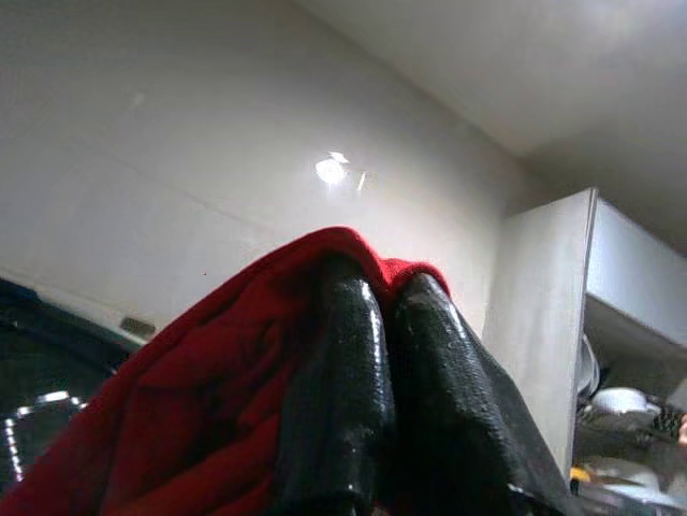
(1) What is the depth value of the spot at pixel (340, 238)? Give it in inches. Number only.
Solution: 3.5
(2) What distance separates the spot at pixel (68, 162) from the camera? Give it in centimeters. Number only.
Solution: 87.7
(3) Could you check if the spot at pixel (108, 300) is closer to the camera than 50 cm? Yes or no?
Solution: No.
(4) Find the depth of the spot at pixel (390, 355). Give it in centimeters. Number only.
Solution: 7.4
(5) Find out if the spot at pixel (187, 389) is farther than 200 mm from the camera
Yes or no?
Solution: No.
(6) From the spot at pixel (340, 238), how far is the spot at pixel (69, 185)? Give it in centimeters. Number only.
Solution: 96.4
